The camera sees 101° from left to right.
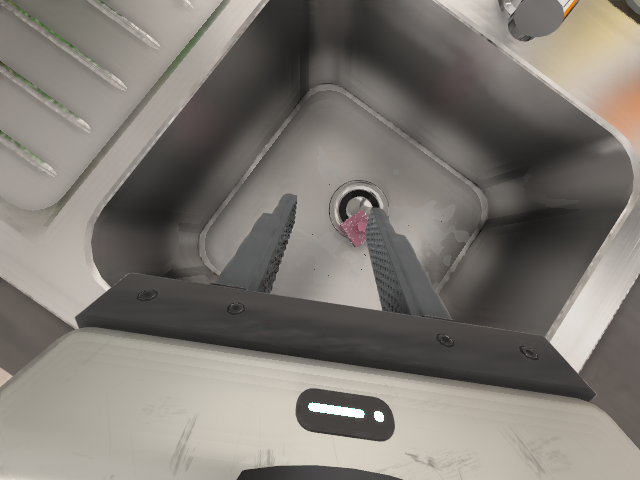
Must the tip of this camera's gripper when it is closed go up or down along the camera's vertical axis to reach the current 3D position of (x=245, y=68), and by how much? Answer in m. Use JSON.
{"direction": "up", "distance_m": 0.145}

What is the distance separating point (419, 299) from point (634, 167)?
0.951 feet

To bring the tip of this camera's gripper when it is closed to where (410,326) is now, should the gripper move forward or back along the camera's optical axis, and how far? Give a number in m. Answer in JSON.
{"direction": "back", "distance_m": 0.131}

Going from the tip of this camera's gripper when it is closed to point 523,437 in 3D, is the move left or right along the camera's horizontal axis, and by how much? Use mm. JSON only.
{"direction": "right", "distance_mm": 31}

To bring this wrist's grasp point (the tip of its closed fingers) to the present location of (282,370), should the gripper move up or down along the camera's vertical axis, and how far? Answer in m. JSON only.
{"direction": "down", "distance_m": 0.048}

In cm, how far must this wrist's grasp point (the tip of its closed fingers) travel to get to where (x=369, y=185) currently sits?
20.8

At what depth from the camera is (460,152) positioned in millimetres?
367

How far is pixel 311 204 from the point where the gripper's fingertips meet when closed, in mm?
187

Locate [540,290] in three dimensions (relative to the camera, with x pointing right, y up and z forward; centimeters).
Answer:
(21.4, -4.9, 25.5)

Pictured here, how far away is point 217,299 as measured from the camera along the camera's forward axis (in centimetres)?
7.4

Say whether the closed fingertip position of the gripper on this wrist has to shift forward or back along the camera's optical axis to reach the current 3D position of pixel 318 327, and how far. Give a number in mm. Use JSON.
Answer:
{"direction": "back", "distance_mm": 137}

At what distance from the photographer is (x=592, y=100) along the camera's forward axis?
0.769 feet

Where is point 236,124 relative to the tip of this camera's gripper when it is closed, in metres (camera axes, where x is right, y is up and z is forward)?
(-0.103, 0.110, 0.088)

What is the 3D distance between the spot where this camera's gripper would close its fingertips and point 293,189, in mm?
197

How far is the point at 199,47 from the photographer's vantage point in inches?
8.56

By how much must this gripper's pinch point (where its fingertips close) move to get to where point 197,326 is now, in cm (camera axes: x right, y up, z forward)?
(-4.0, -4.1, -14.3)

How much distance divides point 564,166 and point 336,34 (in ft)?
0.986

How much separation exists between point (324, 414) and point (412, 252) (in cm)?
10.8

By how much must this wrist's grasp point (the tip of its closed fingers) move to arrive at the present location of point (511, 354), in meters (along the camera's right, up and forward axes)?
(0.043, -0.051, -0.135)

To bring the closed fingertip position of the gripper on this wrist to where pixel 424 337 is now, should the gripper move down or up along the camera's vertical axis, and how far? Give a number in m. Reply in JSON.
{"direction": "down", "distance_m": 0.047}
